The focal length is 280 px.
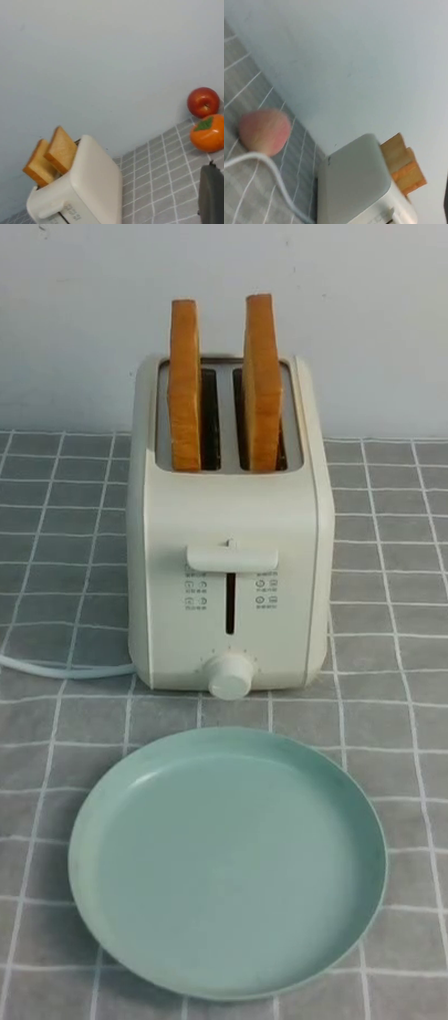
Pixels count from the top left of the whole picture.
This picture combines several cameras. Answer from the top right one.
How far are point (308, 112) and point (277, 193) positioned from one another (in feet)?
1.14

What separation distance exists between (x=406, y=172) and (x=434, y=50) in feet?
1.27

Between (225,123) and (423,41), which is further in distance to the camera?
(423,41)

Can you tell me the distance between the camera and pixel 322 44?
0.74 meters

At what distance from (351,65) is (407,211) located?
0.41 metres

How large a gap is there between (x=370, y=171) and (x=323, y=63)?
0.35m

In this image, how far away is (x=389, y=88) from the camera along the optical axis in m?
0.78

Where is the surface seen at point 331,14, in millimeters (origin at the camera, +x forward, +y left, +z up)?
(717, 10, 247)

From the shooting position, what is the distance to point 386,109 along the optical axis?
800 millimetres

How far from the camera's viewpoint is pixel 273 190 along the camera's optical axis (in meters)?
0.47

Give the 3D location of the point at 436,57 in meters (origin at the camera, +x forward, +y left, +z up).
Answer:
(0.760, -0.278, 0.151)

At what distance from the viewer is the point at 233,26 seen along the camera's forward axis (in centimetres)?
72.8

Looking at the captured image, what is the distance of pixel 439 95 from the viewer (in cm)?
79.6

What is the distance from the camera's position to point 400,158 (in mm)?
542

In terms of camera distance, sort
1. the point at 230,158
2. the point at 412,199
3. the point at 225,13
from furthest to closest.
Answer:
the point at 412,199 → the point at 225,13 → the point at 230,158

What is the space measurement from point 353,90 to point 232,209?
1.587 feet

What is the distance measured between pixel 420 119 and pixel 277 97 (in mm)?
412

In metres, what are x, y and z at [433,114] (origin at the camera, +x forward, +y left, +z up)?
(0.813, -0.289, -0.008)

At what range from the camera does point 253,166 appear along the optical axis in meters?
0.45

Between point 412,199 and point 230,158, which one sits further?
point 412,199

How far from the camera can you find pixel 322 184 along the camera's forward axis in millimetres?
567

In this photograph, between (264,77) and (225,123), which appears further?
(264,77)

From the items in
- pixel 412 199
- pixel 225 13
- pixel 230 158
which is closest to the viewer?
pixel 230 158
